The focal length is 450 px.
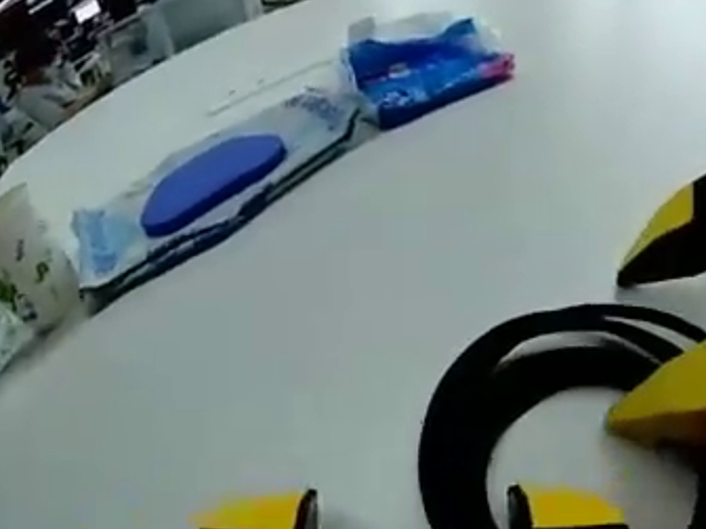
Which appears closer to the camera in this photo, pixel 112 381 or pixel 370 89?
pixel 112 381

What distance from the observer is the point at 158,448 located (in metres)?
0.161

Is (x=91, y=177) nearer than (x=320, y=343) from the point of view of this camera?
No

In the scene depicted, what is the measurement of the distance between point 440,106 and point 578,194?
138mm

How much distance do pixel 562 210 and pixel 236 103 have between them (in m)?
0.356

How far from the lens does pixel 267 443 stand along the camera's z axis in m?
0.151

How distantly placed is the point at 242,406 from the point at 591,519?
0.132m

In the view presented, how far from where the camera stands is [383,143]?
0.930ft

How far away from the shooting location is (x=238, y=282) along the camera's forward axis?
0.726 feet

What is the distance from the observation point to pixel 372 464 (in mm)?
135

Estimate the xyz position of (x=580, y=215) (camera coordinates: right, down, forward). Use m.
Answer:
(0.107, -0.025, 0.192)

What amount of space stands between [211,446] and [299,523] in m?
0.082

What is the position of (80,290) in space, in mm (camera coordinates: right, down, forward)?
(-166, 12, 234)

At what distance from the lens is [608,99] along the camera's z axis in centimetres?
26.8

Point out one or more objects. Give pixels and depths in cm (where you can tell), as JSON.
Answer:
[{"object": "blue packet", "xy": [423, 66], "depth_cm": 32.9}, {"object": "white table", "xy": [314, 311], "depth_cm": 19.3}, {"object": "wipes pack", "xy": [209, 189], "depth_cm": 27.7}, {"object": "coiled black cable", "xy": [576, 416]}]

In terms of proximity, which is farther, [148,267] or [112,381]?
[148,267]

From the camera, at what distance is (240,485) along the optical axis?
141 millimetres

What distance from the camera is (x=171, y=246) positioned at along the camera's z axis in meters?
0.249
